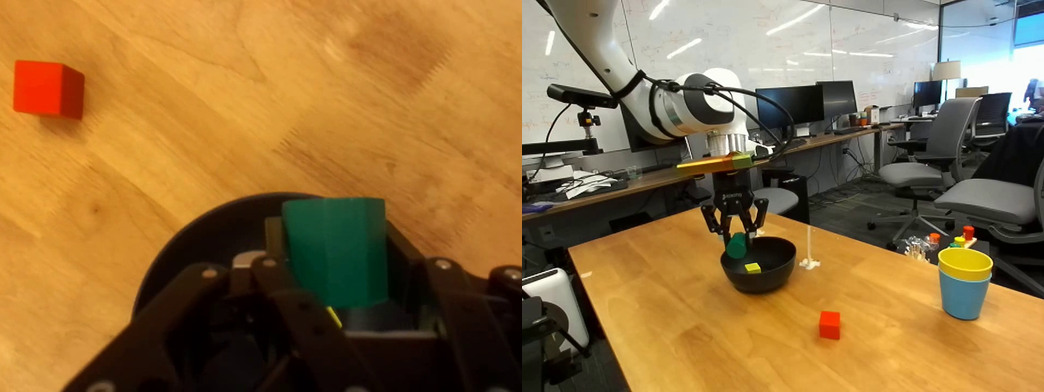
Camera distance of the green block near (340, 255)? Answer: 5.4 in
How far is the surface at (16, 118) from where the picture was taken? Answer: 11.4 in
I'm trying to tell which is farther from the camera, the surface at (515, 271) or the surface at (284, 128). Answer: the surface at (284, 128)
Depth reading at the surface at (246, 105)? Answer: 10.9 in
